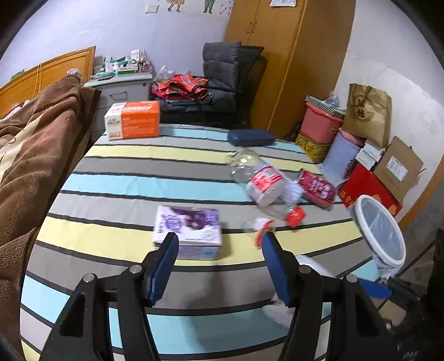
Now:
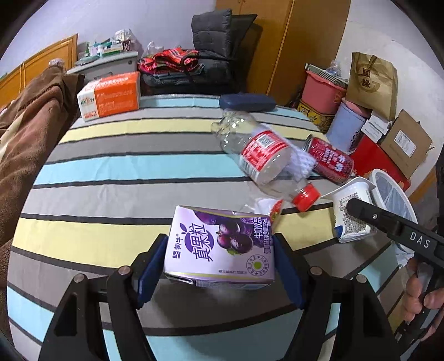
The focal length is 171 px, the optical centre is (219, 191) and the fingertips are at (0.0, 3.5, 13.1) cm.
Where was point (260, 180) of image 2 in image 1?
[262, 202]
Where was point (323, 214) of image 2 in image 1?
[309, 232]
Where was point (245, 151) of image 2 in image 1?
[253, 178]
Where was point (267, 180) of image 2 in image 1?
[267, 203]
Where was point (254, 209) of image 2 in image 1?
[254, 225]
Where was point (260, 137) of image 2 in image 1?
[265, 169]
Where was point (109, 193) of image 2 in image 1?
[139, 206]
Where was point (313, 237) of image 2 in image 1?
[300, 249]
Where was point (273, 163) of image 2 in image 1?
[273, 190]
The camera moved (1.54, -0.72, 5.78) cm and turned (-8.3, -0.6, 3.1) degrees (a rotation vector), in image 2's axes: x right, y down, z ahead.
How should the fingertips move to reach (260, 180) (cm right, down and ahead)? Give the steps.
In image 1: (262, 202)
Lens distortion: small
Without the rotation = (262, 202) rotated by (8.3, 0.6, -3.1) degrees = (264, 175)
Parallax in y = 175 − 180 = -5 px, too small to triangulate
Depth ≈ 18.3 cm
Right of the camera = (x − centre x) × depth / focal length = (260 − 219) × 18.3 / 171 = 4.4 cm
Down from the camera = (y − centre y) × depth / focal length = (180 − 191) × 18.3 / 171 = -1.2 cm
From the fingertips = (right, down, depth) − fingertips = (4.4, -1.2, 18.3) − (0.0, 3.5, 13.1) = (4.4, -4.7, 5.2) cm
Between the fingers? no
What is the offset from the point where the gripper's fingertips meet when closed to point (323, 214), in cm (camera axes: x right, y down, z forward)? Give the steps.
In image 1: (309, 232)
Lens distortion: too large to triangulate
Depth ≈ 19.2 cm
Right of the camera ≈ 13.6 cm
Down from the camera ≈ 3.0 cm
From the fingertips = (right, down, depth) − fingertips = (13.6, 3.0, 19.2) − (0.0, 3.5, 13.1) = (13.6, -0.5, 6.1) cm
Between the fingers? no
